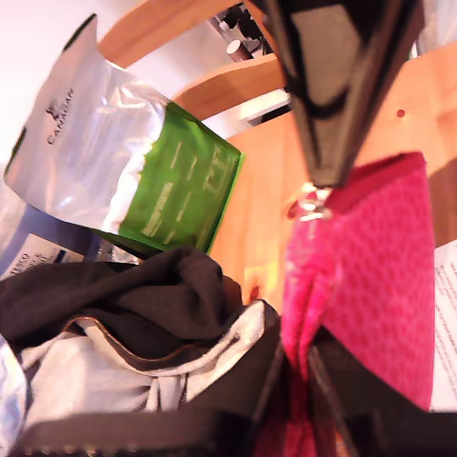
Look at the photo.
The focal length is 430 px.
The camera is 37 centimeters above the table.
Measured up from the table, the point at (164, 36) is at 13 centimeters.
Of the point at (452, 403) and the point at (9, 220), the point at (9, 220) is higher.
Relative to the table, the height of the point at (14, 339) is 15 centimeters.
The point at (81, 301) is 13 centimeters above the table.
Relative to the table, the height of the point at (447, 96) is 0 centimeters.
